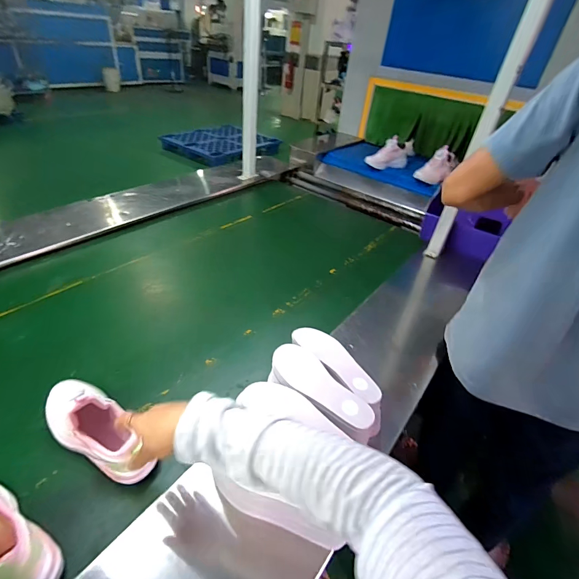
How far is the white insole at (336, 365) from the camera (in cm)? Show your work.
Endpoints: (298, 328), (381, 399)
True size: about 20.7 cm
Apparent size = sqrt((381 - 298)^2 + (399 - 328)^2) = 109 px
Focal length: about 340 px
Depth = focal length * true size / apparent size = 340 * 20.7 / 109 = 64.6 cm
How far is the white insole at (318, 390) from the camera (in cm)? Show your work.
Endpoints: (273, 354), (375, 419)
True size: about 21.1 cm
Apparent size = sqrt((375 - 273)^2 + (419 - 354)^2) = 121 px
Depth = focal length * true size / apparent size = 340 * 21.1 / 121 = 59.3 cm
